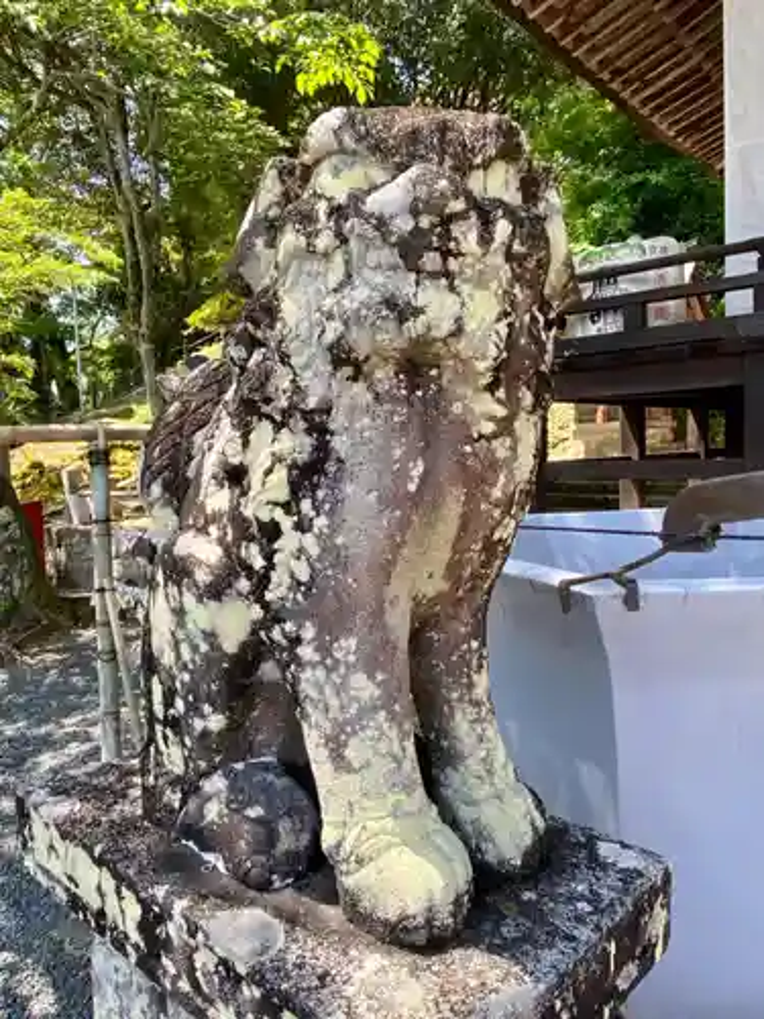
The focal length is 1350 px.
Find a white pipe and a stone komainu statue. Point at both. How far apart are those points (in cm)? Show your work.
White pipe: at (102, 608), depth ~ 283.4 cm
Stone komainu statue: at (357, 518), depth ~ 138.7 cm
Offset in the image plane ~ 59.7 cm
Depth offset = 283.4 - 138.7 = 144.7 cm
Distance = sqrt(offset in the image plane**2 + depth offset**2) = sqrt(59.7**2 + 144.7**2) = 156.5 cm
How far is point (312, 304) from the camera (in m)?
1.37
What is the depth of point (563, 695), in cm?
228.0
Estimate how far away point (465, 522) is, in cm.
143.9
